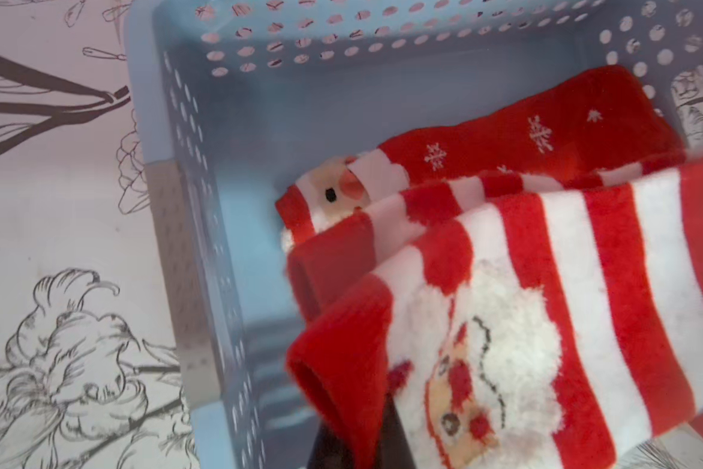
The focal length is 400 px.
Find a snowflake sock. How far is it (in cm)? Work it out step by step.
Position in the image: (583, 127)
Opposite edges: (277, 208), (651, 105)
Apparent size = √((651 - 277)² + (208 - 105)²) = 388 px
True size ≈ 23.2 cm
Depth = focal length · true size / apparent size = 400 · 23.2 / 388 = 23.9 cm
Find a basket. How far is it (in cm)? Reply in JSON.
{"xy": [272, 62], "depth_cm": 22.0}
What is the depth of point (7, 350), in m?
0.193
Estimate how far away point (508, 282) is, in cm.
11.7
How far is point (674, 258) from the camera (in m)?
0.136
